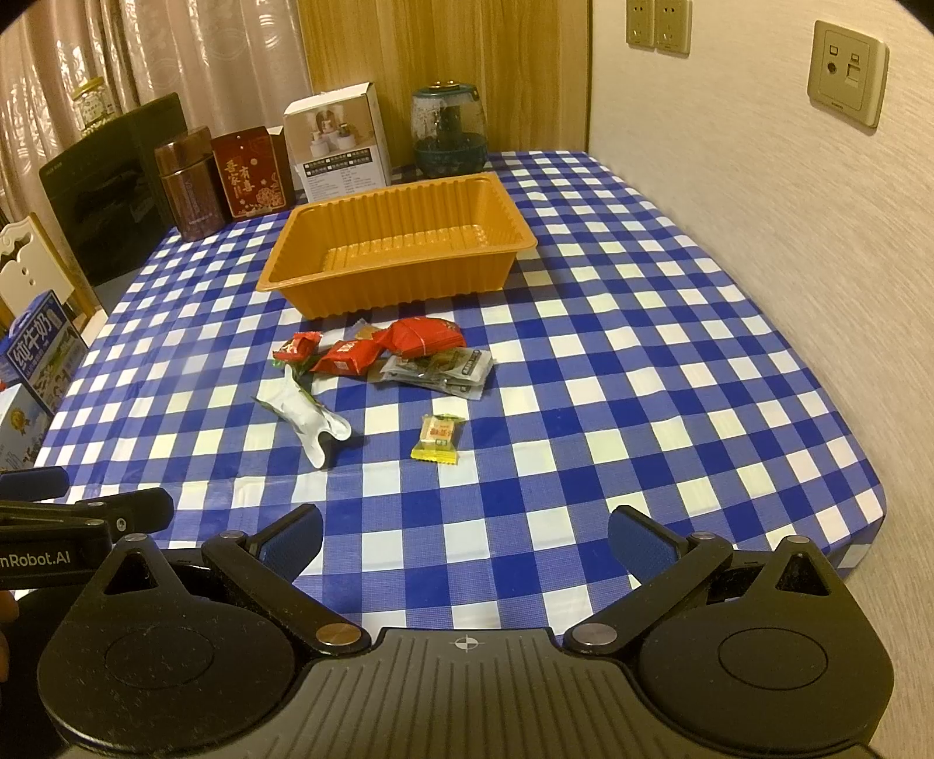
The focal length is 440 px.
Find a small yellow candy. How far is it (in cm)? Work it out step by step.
Pixel: (438, 438)
Opposite edges: (433, 462), (440, 415)
Size in pixels = √((440 - 433)² + (462 - 415)²) = 48 px
Real size ≈ 3.5 cm
Depth = focal length · real size / size in pixels = 440 · 3.5 / 48 = 32.1 cm
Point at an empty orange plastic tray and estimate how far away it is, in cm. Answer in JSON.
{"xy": [280, 274], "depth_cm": 41.2}
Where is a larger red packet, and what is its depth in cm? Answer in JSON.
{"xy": [422, 336], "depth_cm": 32.2}
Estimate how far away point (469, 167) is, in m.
0.64
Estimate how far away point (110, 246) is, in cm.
74.9
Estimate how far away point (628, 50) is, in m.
0.48
